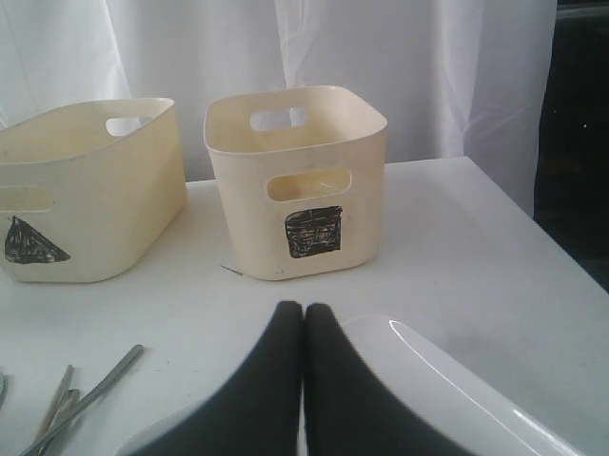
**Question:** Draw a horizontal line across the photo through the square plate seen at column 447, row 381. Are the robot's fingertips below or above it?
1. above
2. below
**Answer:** 1. above

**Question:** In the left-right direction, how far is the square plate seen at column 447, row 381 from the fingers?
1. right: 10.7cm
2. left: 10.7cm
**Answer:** 1. right: 10.7cm

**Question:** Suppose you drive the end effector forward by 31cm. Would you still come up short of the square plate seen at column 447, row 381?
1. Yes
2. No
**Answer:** 2. No

